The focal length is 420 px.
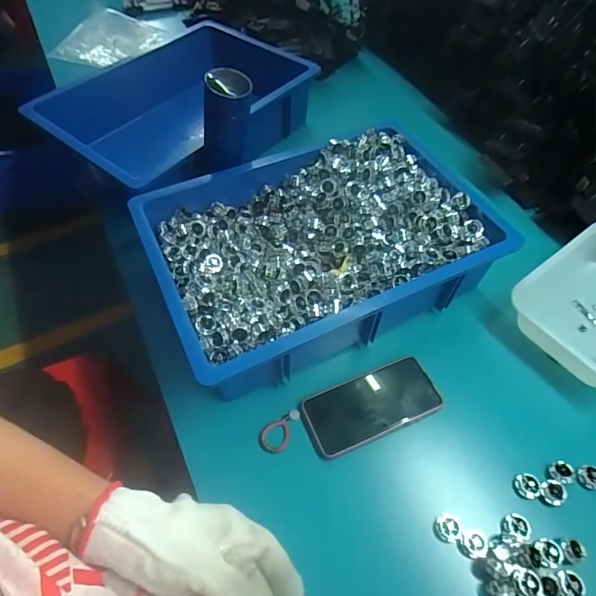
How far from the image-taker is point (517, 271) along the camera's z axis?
0.656 metres

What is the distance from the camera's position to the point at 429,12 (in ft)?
3.891

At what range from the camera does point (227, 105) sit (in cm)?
59.6

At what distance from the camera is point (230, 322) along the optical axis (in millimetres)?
507

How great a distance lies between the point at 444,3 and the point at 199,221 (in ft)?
3.311

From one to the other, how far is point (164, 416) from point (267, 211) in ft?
2.380

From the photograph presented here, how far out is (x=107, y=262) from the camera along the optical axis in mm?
1974

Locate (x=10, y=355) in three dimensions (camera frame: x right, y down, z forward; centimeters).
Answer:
(-95.1, 19.0, 140.5)

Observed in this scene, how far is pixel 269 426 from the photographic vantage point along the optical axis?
1.725ft

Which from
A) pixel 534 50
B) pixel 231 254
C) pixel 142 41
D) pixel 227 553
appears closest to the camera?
pixel 227 553

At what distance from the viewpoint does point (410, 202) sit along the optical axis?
2.135ft

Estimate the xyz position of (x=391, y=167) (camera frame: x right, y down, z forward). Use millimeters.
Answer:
(151, -211, 689)

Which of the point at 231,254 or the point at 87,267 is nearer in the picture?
the point at 231,254

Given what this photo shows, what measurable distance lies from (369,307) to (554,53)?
68.7 cm

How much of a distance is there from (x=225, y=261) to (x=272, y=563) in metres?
0.396

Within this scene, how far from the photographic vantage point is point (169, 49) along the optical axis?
3.337 ft

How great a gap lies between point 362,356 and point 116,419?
834mm

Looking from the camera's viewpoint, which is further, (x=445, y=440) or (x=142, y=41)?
(x=142, y=41)

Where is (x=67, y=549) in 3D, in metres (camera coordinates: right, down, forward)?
(-0.161, 0.176, 0.297)

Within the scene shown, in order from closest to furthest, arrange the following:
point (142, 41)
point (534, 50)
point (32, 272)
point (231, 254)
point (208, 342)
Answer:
1. point (208, 342)
2. point (231, 254)
3. point (534, 50)
4. point (142, 41)
5. point (32, 272)

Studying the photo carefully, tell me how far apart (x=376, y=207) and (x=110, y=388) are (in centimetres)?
88.2

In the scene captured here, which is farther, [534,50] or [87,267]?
[87,267]

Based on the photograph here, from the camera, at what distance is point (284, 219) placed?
0.671 m
